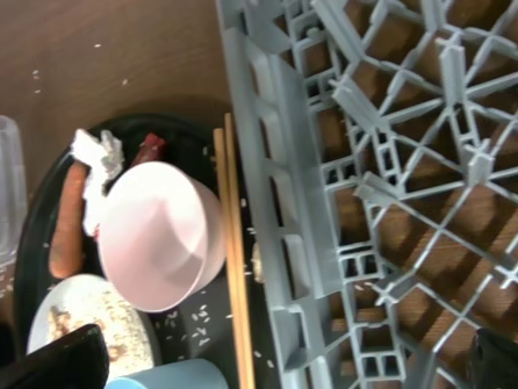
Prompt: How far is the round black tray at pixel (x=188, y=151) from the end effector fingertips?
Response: About 28.4 cm

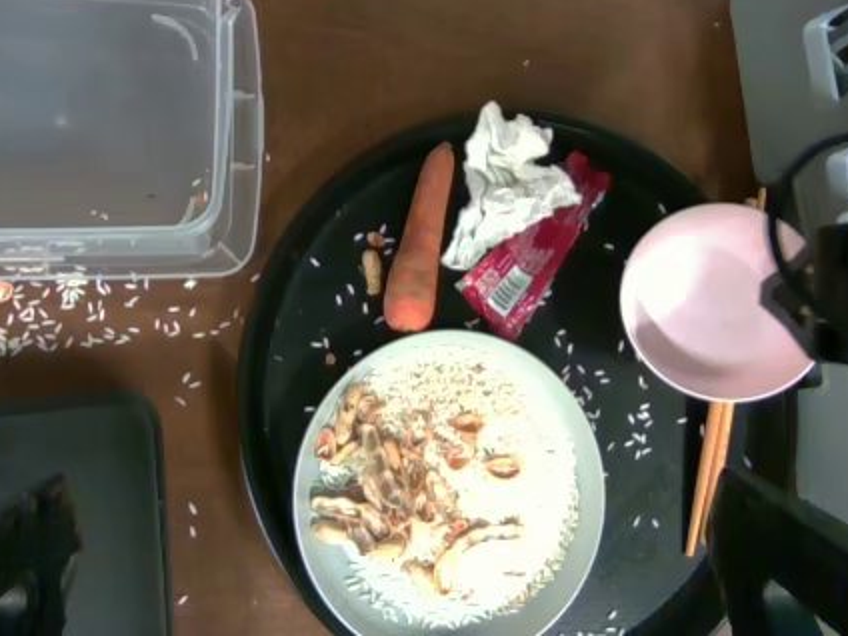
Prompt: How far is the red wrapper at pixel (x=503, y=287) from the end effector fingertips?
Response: About 32.8 cm

